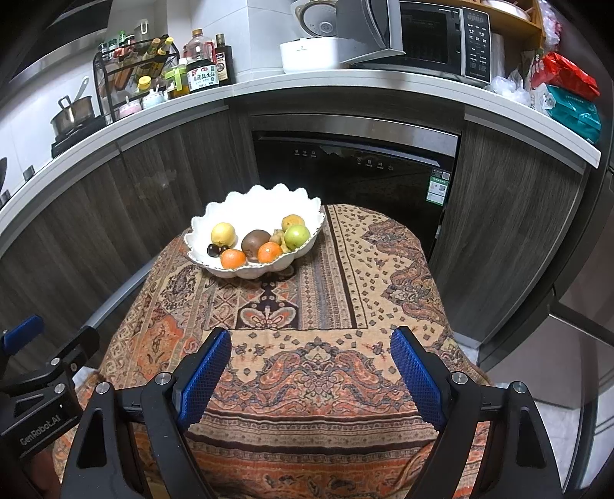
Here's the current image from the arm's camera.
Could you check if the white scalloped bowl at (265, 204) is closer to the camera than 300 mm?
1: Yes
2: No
2

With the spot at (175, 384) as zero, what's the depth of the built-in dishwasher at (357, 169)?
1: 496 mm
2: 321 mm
1

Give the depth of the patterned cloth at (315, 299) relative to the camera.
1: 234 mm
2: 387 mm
2

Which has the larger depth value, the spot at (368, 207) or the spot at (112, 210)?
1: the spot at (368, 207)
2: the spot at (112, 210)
1

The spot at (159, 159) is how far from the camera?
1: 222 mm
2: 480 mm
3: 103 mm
2

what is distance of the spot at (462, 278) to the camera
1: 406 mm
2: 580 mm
2

